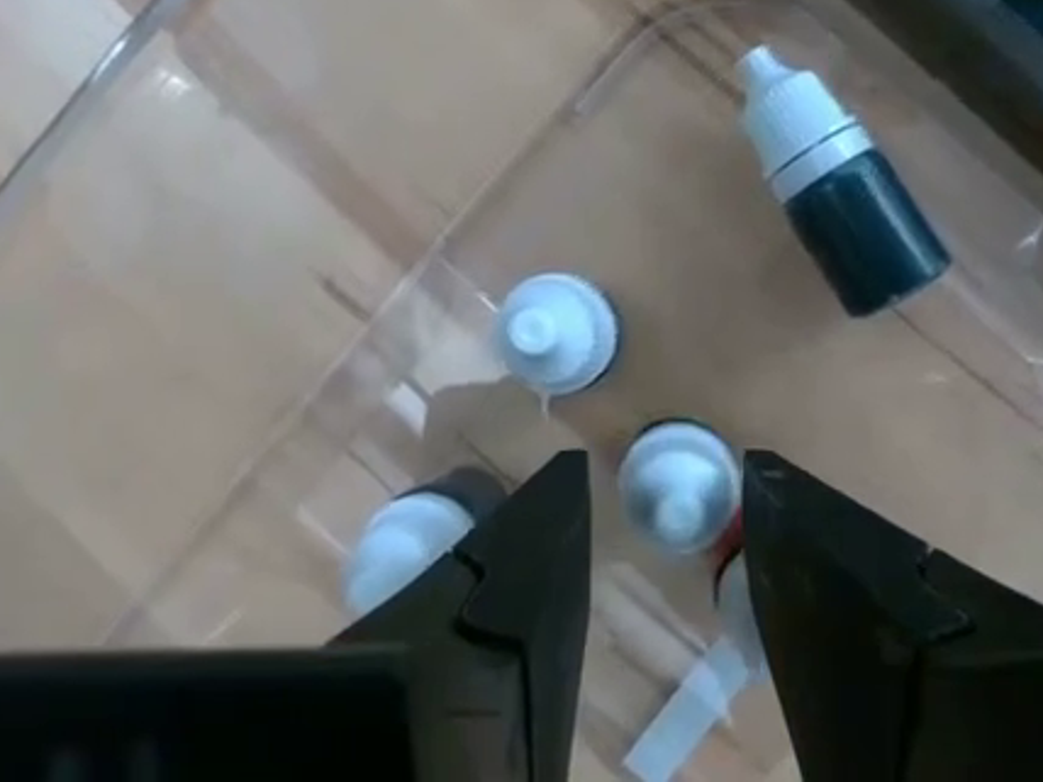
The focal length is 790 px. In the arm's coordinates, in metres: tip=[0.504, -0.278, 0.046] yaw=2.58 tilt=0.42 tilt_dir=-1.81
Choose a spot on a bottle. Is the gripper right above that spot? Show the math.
Bottle: at (676, 486)
Spot straight below the gripper: (667, 480)
Gap right in the image ≈ 0.001 m
Gap up in the image ≈ 0.000 m
Image right, in the arm's axes = (cos(yaw), sin(yaw)) = (cos(2.58), sin(2.58)) = (-0.846, 0.533)
Image up, in the arm's axes = (-sin(yaw), cos(yaw)) = (-0.533, -0.846)
Move = gap right × image right + gap up × image up = 0.001 × (-0.846, 0.533) + 0.000 × (-0.533, -0.846) = (-0.001, 0.001) m
Goal = tip + move = (0.504, -0.278) + (-0.001, 0.001) = (0.503, -0.277) m
Distance to move = √((-0.001)² + 0.001²) = 0.001 m
Lined up (within 0.02 m)? 0.001 < 0.02, so yes
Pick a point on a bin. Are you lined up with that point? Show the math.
Bin: at (171, 196)
Spot straight below the gripper: (667, 480)
Gap right in the image ≈ -0.102 m
Gap up in the image ≈ 0.049 m
Image right, in the arm's axes = (cos(yaw), sin(yaw)) = (cos(2.58), sin(2.58)) = (-0.846, 0.533)
Image up, in the arm's axes = (-sin(yaw), cos(yaw)) = (-0.533, -0.846)
Move = gap right × image right + gap up × image up = -0.102 × (-0.846, 0.533) + 0.049 × (-0.533, -0.846) = (0.060, -0.096) m
Goal = tip + move = (0.504, -0.278) + (0.060, -0.096) = (0.564, -0.374) m
Distance to move = √(0.060² + (-0.096)²) = 0.113 m
Lined up (within 0.02 m)? 0.113 ≥ 0.02, so no
